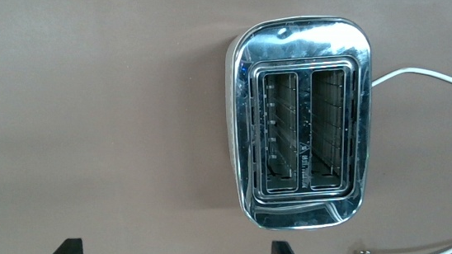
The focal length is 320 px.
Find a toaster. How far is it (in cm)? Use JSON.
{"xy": [301, 121], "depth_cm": 35.8}
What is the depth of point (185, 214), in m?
0.58
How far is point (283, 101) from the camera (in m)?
0.41
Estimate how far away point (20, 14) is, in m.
0.51
